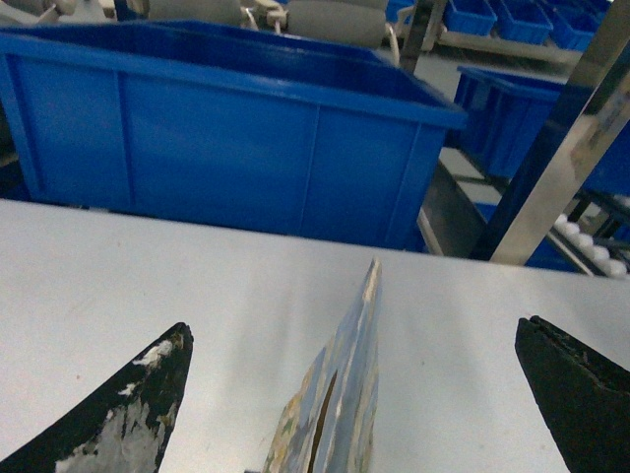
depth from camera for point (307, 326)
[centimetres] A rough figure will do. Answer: 31
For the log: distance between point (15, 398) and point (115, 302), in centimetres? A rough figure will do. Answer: 9
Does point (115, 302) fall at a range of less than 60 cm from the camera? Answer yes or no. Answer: yes
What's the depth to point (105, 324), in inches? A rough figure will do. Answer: 11
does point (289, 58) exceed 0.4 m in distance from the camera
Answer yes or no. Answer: yes
